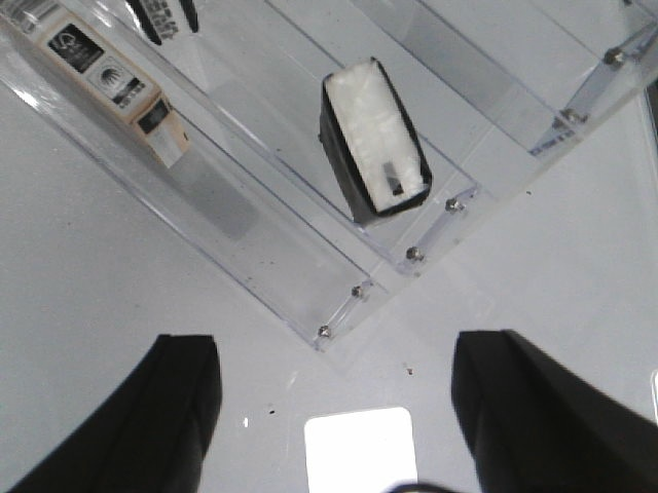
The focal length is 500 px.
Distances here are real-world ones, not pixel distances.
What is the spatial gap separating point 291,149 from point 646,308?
26.2cm

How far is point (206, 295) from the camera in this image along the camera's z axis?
1.020 feet

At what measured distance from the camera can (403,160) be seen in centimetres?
17.9

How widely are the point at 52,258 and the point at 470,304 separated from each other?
0.259 metres

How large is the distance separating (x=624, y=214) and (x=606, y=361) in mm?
101

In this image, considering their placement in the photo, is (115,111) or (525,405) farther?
(115,111)

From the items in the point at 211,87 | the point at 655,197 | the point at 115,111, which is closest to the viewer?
the point at 115,111

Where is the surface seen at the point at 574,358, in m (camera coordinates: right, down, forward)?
(0.162, 0.081, 0.334)

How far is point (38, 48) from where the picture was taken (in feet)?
0.769

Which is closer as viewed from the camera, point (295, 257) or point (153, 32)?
point (153, 32)

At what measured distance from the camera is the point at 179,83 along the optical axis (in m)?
0.328

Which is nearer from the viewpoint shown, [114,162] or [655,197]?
[114,162]

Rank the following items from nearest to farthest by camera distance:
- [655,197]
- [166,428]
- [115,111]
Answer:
[166,428] < [115,111] < [655,197]

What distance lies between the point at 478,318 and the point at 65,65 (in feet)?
0.893

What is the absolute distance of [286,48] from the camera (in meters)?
0.339

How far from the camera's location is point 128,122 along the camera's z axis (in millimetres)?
233

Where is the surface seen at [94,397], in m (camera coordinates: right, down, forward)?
(-0.134, 0.095, 0.296)

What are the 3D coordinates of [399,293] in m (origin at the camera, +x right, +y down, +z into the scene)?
(0.047, 0.038, 0.325)

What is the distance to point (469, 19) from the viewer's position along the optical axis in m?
0.359

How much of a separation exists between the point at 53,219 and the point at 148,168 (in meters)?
0.062

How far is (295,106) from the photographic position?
1.097ft

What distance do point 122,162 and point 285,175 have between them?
3.96 inches

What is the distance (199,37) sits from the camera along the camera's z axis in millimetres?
333
